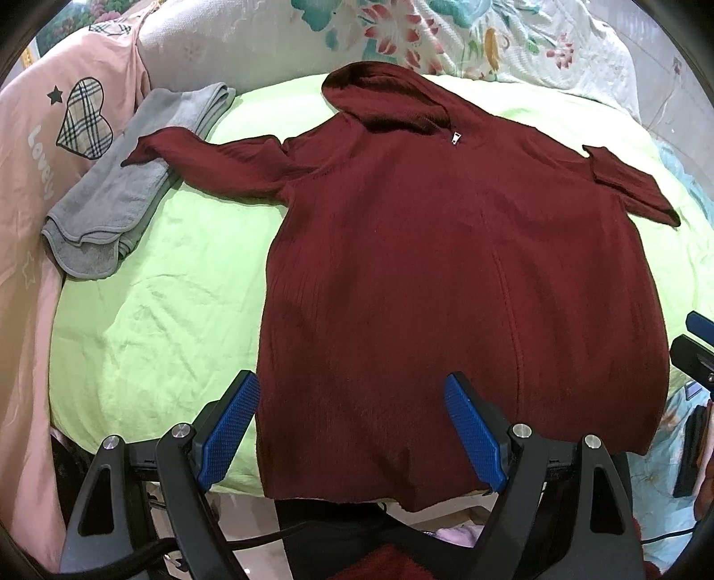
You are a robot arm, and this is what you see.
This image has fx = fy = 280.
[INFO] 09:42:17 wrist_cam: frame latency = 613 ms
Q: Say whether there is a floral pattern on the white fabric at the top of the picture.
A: Yes, the white fabric at the top has a floral pattern.
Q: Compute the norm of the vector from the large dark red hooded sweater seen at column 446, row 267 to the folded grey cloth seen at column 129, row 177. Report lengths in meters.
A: approximately 0.515 metres
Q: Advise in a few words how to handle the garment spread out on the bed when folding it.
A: Smooth it flat, then fold sleeves inward.
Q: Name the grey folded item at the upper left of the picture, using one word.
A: Cloth
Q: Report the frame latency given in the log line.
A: The frame latency is 613 ms.
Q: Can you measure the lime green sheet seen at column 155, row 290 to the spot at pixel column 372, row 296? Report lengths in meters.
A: approximately 0.238 metres
